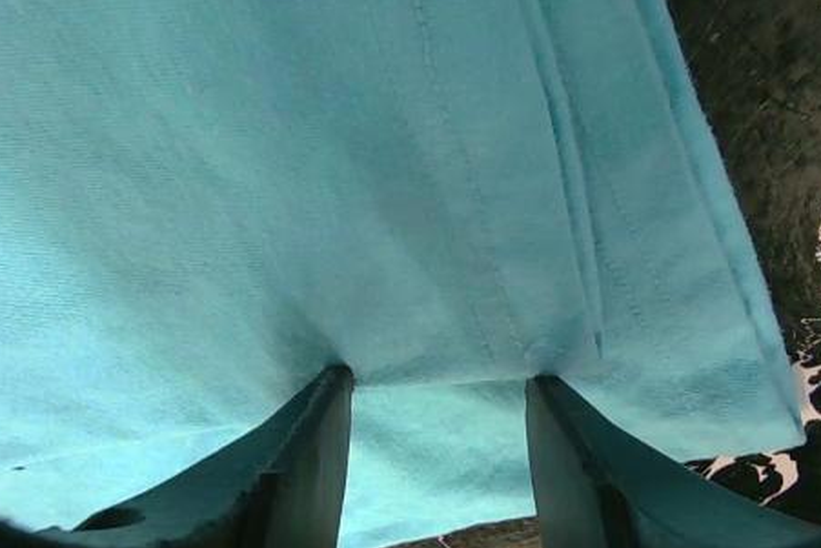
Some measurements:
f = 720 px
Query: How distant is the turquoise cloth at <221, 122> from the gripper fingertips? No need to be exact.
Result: roughly 0.07 m
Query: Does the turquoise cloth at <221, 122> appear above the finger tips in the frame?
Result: yes
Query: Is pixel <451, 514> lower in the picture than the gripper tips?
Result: yes
